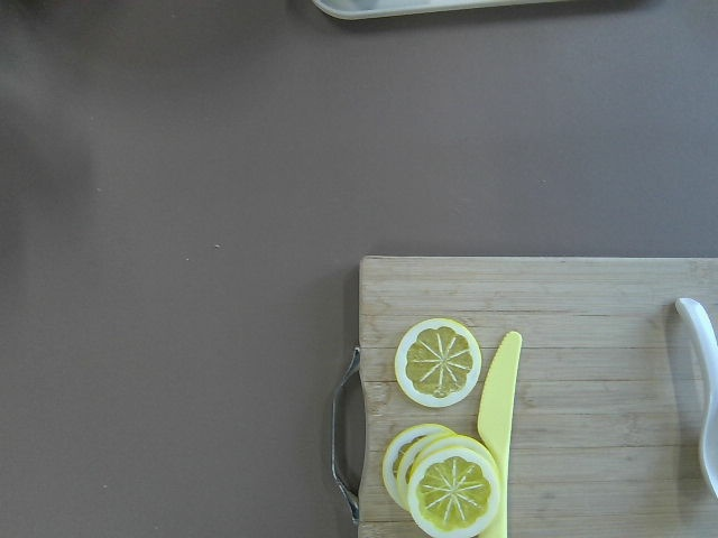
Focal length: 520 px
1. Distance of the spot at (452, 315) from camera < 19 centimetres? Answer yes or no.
no
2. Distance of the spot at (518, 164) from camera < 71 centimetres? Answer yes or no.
yes
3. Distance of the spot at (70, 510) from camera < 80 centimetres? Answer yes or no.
yes
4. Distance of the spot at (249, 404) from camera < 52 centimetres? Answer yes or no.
yes
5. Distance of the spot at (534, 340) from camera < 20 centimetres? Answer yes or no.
no
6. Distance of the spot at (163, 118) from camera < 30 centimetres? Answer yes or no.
no
